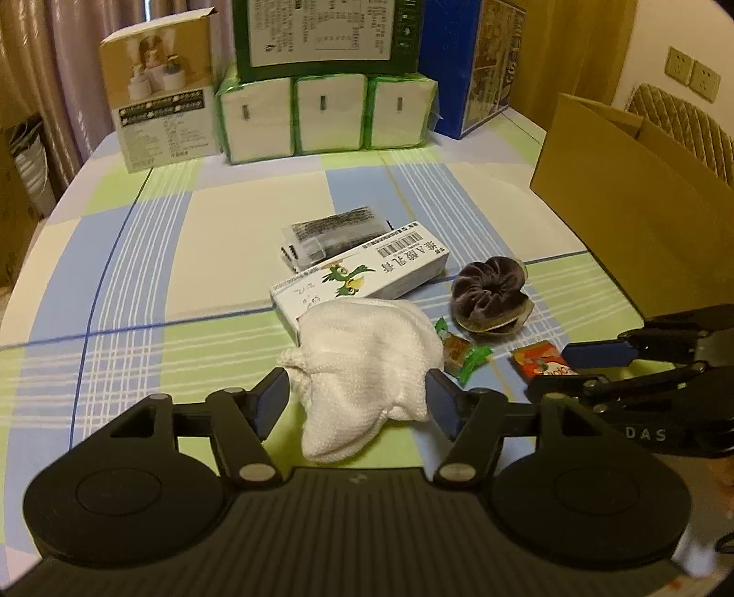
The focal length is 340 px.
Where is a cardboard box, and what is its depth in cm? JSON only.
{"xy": [628, 208], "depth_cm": 23.9}
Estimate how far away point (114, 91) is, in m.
0.269
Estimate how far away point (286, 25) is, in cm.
26.4
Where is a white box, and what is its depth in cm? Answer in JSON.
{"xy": [393, 264], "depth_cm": 23.5}
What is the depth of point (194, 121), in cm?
33.8
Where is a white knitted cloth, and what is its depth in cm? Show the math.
Position in the image: (363, 359)
Opposite edges: (345, 298), (380, 427)
Size in the image = sqrt((380 - 345)^2 + (427 - 298)^2) = 134 px
Real size ≈ 6.6 cm
Depth = focal length * real size / size in the image = 340 * 6.6 / 134 = 16.7 cm
